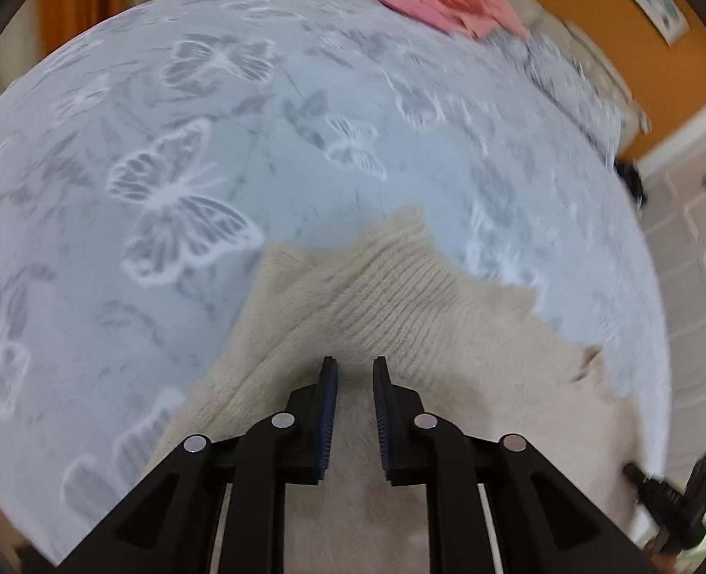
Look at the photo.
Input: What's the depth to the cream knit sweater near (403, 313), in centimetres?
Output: ~14.9 centimetres
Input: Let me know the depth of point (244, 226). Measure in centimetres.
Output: ~14.9 centimetres
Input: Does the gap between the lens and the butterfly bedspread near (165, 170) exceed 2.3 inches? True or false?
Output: true
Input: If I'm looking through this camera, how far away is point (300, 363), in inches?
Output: ~4.9 inches
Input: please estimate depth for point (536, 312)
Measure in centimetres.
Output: ~21.9 centimetres
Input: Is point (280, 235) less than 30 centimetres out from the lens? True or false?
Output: true
